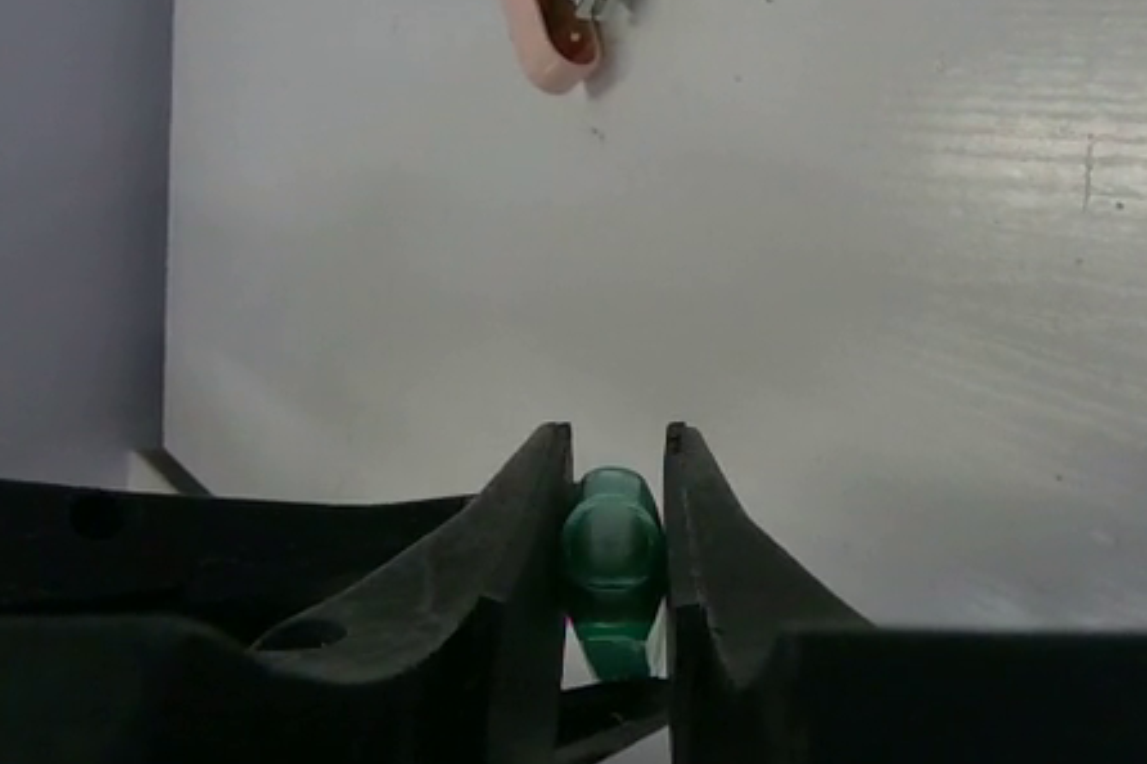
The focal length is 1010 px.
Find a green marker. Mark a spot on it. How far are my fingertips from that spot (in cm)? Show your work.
Where the fingertips would meet: pixel (618, 452), depth ≈ 14.9 cm
Green marker: pixel (610, 536), depth ≈ 12.0 cm
Ahead = object depth - fingertip depth = 12.0 - 14.9 = -2.9 cm
Right of the fingertips ≈ 0.0 cm
Down from the fingertips ≈ 0.6 cm
Total distance = √(ahead² + right² + down²) = √((-2.9)² + 0.0² + 0.6²) = 3.0 cm
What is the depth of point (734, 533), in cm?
10.0
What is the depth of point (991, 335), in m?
0.220
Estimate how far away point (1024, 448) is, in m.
0.215
